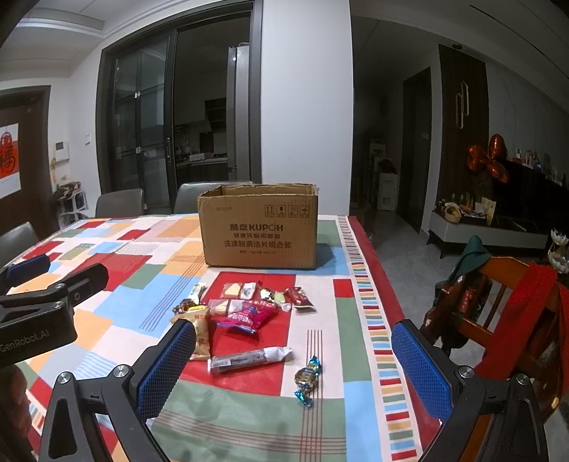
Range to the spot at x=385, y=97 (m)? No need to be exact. 3.3
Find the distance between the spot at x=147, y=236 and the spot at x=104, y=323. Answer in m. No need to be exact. 0.4
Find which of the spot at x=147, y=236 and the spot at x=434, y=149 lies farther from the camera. spot at x=434, y=149
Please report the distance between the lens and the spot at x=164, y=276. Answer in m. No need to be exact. 0.5
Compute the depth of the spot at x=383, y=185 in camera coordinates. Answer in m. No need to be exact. 3.4
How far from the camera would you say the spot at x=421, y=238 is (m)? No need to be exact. 2.5
